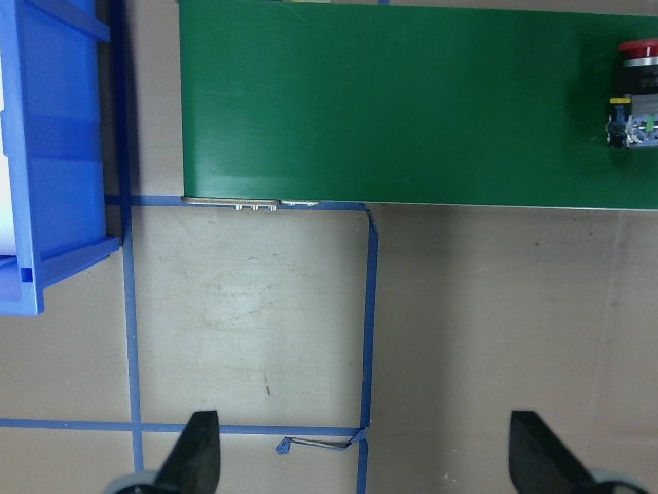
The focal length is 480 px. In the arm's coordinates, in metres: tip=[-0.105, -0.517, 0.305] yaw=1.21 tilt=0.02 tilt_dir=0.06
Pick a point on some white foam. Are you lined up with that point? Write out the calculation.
White foam: pixel (5, 239)
Where the gripper would land: (343, 264)
Error right in the picture ≈ -0.309 m
Error up in the picture ≈ 0.035 m
Picture right, in the arm's axes = (cos(yaw), sin(yaw)) = (cos(1.21), sin(1.21)) = (0.353, 0.936)
Picture up, in the arm's axes = (-sin(yaw), cos(yaw)) = (-0.936, 0.353)
Move = error right × picture right + error up × picture up = -0.309 × (0.353, 0.936) + 0.035 × (-0.936, 0.353) = (-0.142, -0.277) m
Goal = tip + move = (-0.105, -0.517) + (-0.142, -0.277) = (-0.247, -0.794) m
Distance to move = √((-0.142)² + (-0.277)²) = 0.311 m
Lined up (within 0.02 m)? 0.311 ≥ 0.02, so no
